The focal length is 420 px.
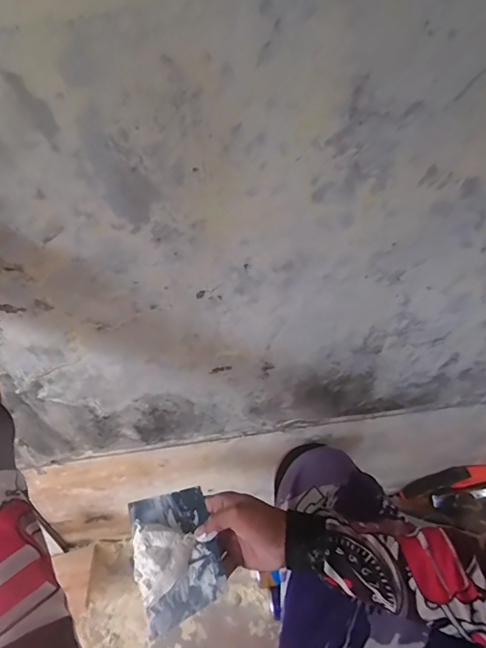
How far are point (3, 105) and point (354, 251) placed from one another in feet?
1.022

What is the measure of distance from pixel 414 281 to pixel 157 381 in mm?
312

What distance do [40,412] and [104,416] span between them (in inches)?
2.97

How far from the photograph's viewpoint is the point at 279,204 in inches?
14.00

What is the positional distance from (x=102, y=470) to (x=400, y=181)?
1.827ft

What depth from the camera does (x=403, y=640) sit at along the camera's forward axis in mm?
473

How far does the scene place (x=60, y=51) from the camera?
246 mm

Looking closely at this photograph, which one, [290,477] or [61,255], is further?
[290,477]

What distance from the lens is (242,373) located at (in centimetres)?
52.6

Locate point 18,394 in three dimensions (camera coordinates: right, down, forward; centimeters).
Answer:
(-25.7, 8.0, 47.2)

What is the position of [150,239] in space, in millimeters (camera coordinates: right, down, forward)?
(-81, -73, 357)

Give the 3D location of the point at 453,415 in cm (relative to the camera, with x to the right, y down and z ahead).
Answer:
(34.3, 14.9, 72.6)

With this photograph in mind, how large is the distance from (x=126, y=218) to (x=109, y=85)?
101mm

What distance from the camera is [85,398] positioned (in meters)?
0.500

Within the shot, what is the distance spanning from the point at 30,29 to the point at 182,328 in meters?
0.284

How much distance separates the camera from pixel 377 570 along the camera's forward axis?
18.94 inches

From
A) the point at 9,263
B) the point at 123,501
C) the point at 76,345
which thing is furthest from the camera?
the point at 123,501

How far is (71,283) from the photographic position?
37.3 cm

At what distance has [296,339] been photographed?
498mm

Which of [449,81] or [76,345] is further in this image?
[76,345]

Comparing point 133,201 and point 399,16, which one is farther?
point 133,201

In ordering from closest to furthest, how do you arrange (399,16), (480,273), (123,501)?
(399,16)
(480,273)
(123,501)

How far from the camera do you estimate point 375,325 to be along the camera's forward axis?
51.0 centimetres
